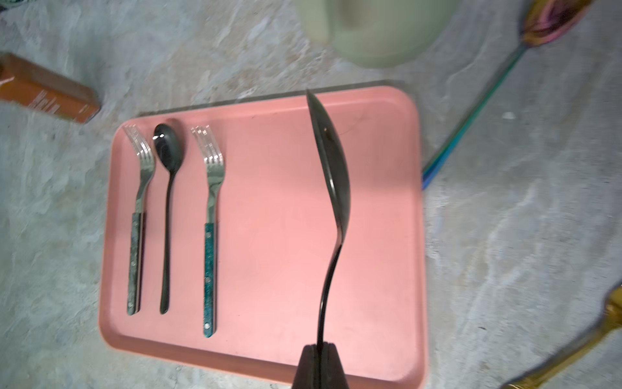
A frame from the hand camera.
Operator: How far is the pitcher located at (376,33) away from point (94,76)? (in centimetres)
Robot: My estimate is 34.6 cm.
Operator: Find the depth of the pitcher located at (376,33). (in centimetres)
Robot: I'd estimate 19.8 cm.
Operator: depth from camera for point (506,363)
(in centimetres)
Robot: Its depth is about 19.5 cm.
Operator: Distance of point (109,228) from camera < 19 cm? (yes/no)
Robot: No
